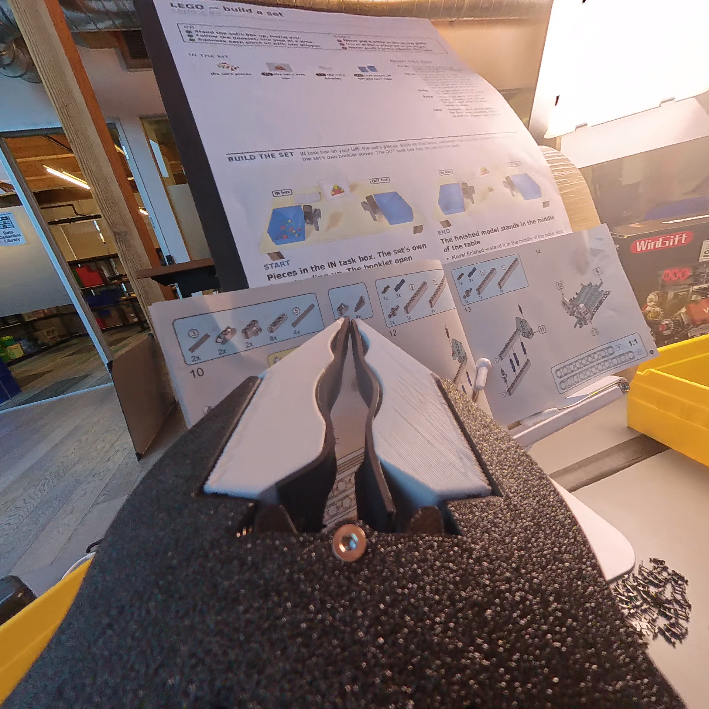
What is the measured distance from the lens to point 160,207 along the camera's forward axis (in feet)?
9.865

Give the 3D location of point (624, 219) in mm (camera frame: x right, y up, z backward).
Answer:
(418, 208, -460)

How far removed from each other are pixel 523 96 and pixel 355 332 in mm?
4112

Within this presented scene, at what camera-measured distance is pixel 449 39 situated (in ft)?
9.837

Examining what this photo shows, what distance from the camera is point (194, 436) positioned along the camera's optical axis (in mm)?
76

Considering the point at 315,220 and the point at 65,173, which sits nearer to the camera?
the point at 315,220

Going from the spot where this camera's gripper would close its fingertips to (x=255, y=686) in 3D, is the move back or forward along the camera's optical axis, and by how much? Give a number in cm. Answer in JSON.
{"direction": "back", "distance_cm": 11.5}

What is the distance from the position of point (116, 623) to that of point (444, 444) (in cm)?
6.8

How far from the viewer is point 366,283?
16.6cm

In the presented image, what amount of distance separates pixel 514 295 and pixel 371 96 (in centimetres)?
20.3

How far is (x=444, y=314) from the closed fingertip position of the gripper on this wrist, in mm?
72

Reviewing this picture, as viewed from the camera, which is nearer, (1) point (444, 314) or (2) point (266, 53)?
(1) point (444, 314)

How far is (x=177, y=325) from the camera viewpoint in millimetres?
123

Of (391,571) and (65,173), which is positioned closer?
(391,571)

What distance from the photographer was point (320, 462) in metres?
0.070

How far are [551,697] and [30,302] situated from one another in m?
4.403

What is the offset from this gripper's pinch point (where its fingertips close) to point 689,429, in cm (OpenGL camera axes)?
(38.8, -10.1, -19.2)

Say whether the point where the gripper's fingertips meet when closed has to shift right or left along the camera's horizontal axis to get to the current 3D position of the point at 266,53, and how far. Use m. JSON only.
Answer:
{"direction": "left", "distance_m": 0.072}

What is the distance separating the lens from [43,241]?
2747 millimetres

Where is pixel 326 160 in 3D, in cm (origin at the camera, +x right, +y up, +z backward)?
(-2.0, 13.9, -21.3)

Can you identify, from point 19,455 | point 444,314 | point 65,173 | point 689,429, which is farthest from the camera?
point 65,173

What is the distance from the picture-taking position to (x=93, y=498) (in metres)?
1.550

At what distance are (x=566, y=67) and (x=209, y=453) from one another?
57.9cm

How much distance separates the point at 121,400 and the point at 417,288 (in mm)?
2003

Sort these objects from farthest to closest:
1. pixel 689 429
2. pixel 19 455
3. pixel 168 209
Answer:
pixel 168 209, pixel 19 455, pixel 689 429

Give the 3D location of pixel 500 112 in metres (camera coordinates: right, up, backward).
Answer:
(0.137, 0.227, -0.278)

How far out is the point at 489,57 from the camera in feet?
10.419
